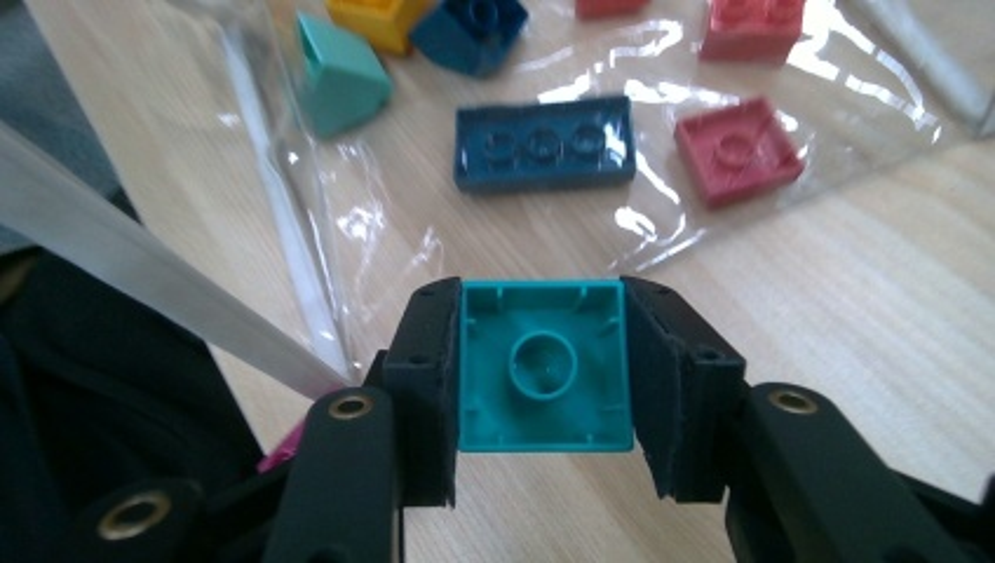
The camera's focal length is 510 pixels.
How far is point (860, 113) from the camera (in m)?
0.182
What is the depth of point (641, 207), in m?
0.183
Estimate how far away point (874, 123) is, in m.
0.181
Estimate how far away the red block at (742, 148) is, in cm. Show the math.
True span ≈ 3.4 cm
Edges: (688, 167), (786, 134)
Span in the image = √((786 − 688)² + (167 − 134)²) = 103 px
Depth = focal length × true span ÷ span in the image = 510 × 3.4 ÷ 103 = 16.8 cm
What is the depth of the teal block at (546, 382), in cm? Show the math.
True span ≈ 3.0 cm
Edges: (546, 282), (546, 449)
Span in the image = 449 − 282 = 167 px
Depth = focal length × true span ÷ span in the image = 510 × 3.0 ÷ 167 = 9.2 cm
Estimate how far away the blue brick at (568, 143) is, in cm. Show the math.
True span ≈ 6.4 cm
Edges: (456, 152), (632, 138)
Span in the image = √((632 − 456)² + (152 − 138)²) = 177 px
Depth = focal length × true span ÷ span in the image = 510 × 6.4 ÷ 177 = 18.4 cm
